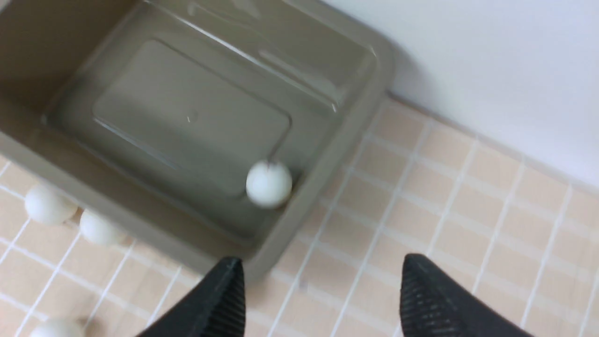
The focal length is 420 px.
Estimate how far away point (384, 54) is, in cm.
32.5
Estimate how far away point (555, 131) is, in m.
0.375
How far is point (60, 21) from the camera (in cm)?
38.2
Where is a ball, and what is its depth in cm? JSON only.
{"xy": [50, 207], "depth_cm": 35.3}
